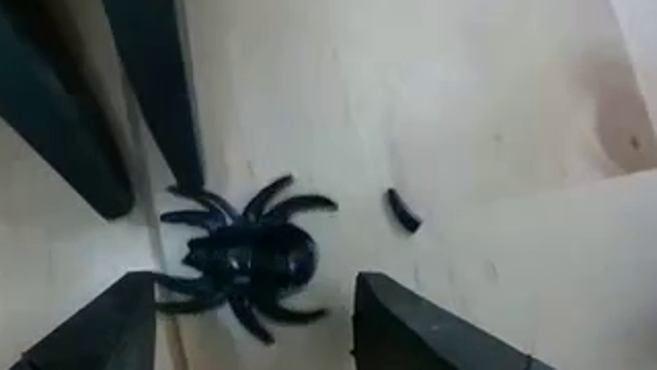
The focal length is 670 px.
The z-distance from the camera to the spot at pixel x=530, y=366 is 8.0 cm.
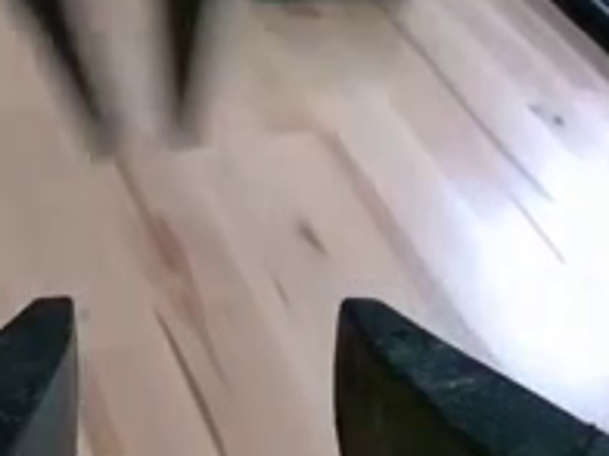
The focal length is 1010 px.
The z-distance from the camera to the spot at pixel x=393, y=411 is 9.3 cm.
